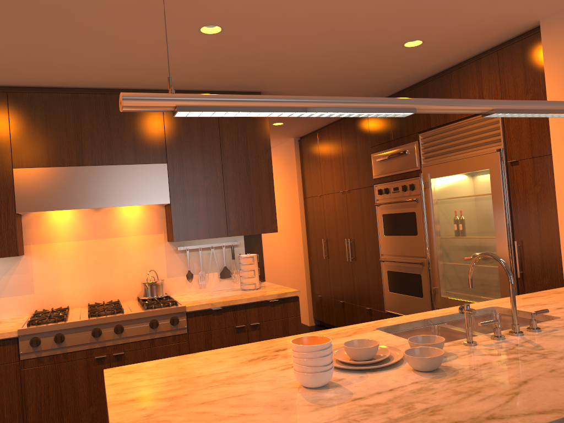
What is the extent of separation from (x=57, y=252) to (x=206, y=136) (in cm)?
148

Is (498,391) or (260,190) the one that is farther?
(260,190)

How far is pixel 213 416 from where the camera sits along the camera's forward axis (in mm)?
1434

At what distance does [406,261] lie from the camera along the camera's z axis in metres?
4.55

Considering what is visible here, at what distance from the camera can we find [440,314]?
2.55 m

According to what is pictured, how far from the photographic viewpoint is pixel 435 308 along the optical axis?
168 inches

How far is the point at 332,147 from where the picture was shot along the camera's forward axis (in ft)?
19.1

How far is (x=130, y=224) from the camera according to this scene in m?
4.02

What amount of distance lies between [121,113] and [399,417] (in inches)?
124

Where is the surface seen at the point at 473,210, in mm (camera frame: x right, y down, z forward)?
(1482, -6, 3770)

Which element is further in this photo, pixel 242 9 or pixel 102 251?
pixel 102 251

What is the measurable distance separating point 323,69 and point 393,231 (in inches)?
72.0

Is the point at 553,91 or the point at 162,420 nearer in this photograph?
the point at 162,420

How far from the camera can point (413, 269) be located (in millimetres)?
4512

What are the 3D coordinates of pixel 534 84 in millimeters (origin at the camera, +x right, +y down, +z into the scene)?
(1650, -830, 3192)

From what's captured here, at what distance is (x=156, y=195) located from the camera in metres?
3.81

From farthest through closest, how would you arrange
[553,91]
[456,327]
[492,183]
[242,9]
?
[492,183] > [553,91] > [242,9] > [456,327]

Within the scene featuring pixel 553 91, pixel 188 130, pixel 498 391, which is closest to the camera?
pixel 498 391

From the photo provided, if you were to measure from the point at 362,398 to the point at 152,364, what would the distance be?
0.97 m

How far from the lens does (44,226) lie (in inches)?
149

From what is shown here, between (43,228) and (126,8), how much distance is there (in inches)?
81.1

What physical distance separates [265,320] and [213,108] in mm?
2491

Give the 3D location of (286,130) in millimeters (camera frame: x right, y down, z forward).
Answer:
(59, -1015, 6146)
